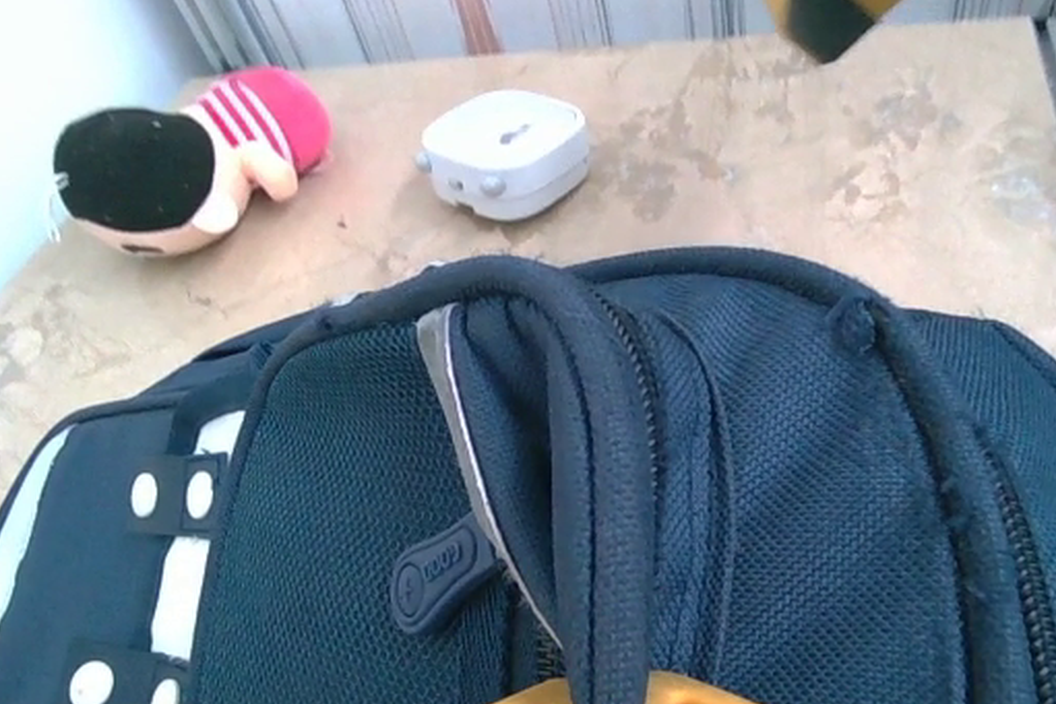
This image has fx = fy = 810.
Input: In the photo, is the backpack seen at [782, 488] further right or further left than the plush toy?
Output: right
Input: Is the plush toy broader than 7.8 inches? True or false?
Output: false
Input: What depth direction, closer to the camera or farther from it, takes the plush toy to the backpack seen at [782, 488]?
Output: closer
